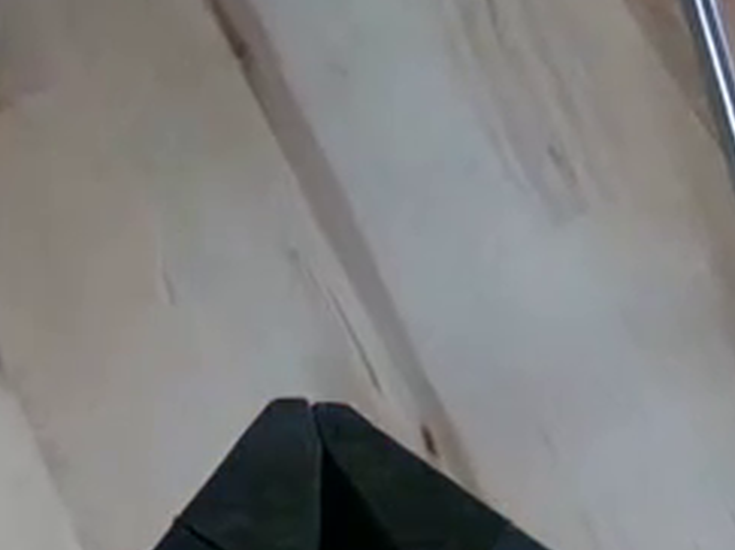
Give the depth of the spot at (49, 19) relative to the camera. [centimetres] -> 25.9
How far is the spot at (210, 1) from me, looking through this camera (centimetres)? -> 25.4
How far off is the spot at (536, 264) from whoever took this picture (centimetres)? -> 23.7
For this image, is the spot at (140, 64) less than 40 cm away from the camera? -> Yes
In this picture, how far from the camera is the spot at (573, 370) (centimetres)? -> 23.3
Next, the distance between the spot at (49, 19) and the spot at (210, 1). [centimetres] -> 4.6
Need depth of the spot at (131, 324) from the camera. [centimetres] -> 24.4
